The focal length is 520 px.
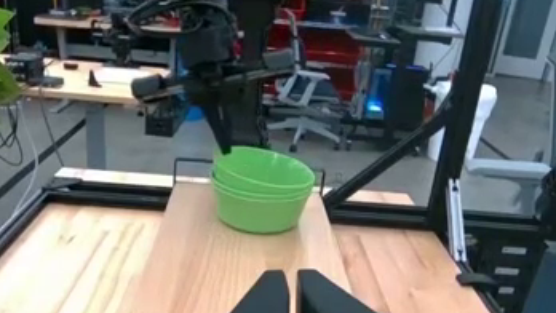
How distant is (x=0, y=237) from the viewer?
759 mm

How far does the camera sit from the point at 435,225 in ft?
3.16

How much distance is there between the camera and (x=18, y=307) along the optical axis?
2.049 ft

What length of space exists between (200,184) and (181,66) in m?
0.18

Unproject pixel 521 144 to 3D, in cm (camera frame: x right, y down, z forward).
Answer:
(168.0, -7.4, 370.1)

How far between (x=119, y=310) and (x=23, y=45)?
353.1 centimetres

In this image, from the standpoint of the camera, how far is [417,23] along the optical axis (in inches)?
145.55

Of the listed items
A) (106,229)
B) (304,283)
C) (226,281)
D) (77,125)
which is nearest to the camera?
(304,283)

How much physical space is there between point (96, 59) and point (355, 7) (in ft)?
5.92

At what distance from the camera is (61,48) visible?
349.4 cm

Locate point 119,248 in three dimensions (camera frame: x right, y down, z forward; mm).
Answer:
(-251, 145, 792)

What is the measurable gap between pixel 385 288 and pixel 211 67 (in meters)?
0.43

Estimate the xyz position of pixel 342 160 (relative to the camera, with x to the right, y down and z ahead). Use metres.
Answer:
(0.421, 0.034, 3.478)

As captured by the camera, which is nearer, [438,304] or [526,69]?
[438,304]

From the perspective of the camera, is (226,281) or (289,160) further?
(289,160)

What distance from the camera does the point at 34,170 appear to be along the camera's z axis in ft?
9.60

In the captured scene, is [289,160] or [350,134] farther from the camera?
[350,134]

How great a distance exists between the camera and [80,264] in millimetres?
734

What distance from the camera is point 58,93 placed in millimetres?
1912

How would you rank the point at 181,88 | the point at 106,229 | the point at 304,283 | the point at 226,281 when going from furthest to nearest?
the point at 106,229, the point at 181,88, the point at 226,281, the point at 304,283

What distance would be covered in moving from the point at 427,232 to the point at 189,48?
24.30 inches

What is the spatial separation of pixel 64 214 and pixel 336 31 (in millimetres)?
3045

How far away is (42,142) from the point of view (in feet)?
10.78
